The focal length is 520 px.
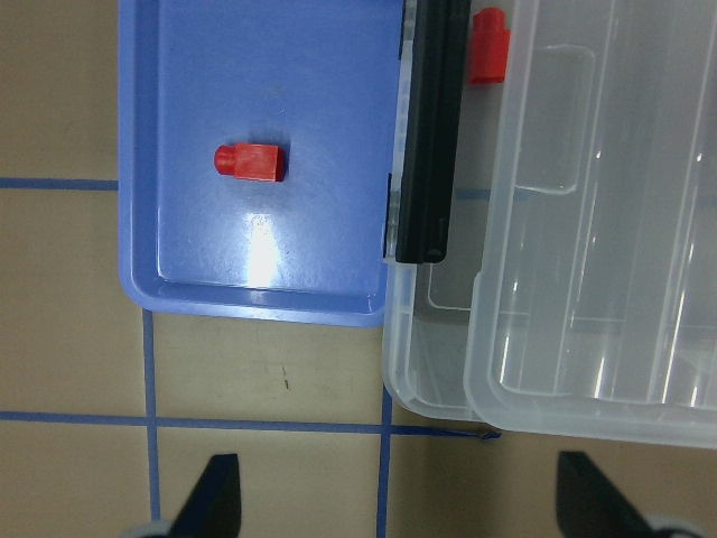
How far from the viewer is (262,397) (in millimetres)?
526

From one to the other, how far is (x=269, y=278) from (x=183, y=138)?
154mm

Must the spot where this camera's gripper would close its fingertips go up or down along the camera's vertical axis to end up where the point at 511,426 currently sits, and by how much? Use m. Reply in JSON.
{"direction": "down", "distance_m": 0.043}

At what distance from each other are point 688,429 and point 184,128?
0.473 metres

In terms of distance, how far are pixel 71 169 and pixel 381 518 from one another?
1.536ft

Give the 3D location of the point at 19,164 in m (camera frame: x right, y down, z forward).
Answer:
(-0.328, -0.100, 0.493)

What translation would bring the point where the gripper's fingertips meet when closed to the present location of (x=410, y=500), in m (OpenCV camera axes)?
(0.038, 0.184, 0.381)

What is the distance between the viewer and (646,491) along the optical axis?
21.09 inches

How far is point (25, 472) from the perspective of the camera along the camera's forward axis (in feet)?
1.785

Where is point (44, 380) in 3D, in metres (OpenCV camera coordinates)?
(-0.326, 0.114, 0.527)

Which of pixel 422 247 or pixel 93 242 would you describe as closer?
pixel 422 247

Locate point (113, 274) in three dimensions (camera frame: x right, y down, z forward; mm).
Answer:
(-245, 5, 509)

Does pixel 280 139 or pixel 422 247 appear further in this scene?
pixel 280 139

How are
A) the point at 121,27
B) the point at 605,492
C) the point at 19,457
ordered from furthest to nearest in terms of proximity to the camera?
the point at 19,457 > the point at 121,27 > the point at 605,492

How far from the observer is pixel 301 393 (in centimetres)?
52.5

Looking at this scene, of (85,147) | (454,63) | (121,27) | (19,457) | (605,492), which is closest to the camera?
(605,492)

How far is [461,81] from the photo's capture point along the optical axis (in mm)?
319

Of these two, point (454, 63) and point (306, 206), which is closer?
point (454, 63)

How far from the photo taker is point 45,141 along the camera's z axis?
49.0cm

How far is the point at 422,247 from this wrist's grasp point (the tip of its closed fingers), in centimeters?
18.0

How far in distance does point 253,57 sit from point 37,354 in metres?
0.366

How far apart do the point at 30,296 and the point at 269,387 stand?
253 mm

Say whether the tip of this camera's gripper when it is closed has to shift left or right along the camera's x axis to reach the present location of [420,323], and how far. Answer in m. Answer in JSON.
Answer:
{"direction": "right", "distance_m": 0.044}

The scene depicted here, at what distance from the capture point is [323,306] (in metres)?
0.491

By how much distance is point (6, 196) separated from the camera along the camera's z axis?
49.8 cm

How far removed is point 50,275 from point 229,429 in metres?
0.234

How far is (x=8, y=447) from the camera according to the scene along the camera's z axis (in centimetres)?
54.0
